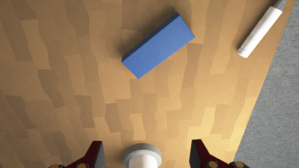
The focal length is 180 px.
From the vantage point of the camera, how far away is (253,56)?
31.1 cm

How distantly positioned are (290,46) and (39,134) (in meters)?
1.51

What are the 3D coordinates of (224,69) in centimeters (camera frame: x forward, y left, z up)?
(32.2, -13.4, 2.6)

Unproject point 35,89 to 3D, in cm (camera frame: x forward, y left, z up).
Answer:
(33.0, 20.9, -1.1)

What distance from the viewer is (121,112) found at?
1.206 feet

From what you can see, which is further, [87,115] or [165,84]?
[87,115]

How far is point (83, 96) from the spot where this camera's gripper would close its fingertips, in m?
0.25

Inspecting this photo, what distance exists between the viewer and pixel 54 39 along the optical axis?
28.1 cm

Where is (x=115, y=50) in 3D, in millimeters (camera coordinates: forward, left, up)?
(295, 56, 55)

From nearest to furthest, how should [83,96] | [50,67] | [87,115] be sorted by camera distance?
[50,67] → [83,96] → [87,115]

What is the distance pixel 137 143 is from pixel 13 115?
0.26 metres

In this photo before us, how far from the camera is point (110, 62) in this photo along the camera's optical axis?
306 millimetres

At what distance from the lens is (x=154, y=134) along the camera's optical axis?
0.41 metres

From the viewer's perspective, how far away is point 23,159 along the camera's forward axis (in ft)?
1.43

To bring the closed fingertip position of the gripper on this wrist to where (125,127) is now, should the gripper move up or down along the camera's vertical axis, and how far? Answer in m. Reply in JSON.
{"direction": "down", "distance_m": 0.045}

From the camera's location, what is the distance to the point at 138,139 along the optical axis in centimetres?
41.3

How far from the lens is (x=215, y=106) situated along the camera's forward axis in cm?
36.8

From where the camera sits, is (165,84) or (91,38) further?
(165,84)

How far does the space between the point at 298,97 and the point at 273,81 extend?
32.1 centimetres

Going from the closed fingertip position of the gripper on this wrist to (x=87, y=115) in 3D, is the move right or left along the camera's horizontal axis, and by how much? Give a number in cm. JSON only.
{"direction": "left", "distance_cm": 12.4}

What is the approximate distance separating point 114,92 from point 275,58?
1.35 meters

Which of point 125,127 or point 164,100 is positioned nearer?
point 164,100

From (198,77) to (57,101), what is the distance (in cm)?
27.1

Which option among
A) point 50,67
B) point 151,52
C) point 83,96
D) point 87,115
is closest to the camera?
point 151,52

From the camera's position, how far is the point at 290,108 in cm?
153.9

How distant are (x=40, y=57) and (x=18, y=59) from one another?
0.04m

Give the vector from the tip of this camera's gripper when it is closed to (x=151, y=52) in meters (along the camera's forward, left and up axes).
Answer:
(0.146, -0.005, 0.097)
